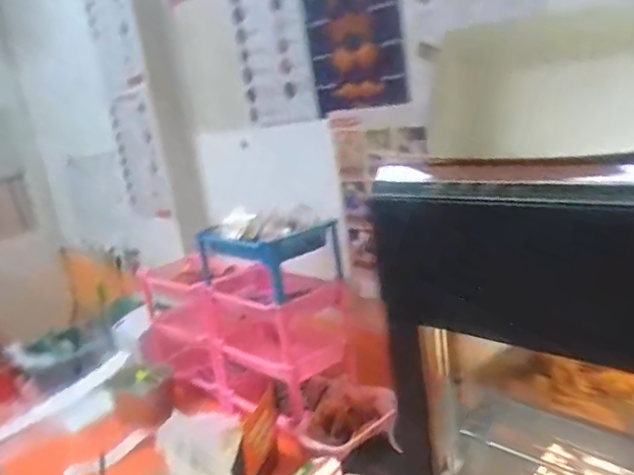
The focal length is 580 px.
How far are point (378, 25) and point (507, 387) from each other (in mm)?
853

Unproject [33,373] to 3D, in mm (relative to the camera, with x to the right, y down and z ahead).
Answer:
(-840, 401, 1711)

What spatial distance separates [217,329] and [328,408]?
1.149ft

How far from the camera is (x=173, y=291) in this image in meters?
1.640

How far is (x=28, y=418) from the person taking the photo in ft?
5.026

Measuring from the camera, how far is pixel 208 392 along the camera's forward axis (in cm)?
145.7

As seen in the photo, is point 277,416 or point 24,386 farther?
point 24,386

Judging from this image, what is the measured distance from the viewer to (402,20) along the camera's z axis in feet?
3.718

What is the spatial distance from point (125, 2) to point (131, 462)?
4.049 feet

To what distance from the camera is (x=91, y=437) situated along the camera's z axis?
4.835 ft

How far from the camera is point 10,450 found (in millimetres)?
1439

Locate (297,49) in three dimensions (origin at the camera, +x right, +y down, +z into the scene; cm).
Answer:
(-4.7, -44.7, 137.5)

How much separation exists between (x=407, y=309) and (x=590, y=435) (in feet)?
0.720

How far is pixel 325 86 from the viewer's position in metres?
1.334

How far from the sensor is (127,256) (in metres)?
2.340

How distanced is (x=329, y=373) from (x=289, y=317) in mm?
226

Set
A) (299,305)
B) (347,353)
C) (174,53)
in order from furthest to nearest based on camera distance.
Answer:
(174,53) > (347,353) > (299,305)

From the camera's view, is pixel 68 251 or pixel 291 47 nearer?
pixel 291 47

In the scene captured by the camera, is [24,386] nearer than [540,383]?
No

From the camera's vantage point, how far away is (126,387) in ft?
4.952

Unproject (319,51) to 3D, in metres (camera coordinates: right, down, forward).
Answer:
(0.006, -0.421, 1.311)

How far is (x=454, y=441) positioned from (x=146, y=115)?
1.542m

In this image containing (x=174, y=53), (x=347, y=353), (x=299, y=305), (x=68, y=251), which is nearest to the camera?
(x=299, y=305)
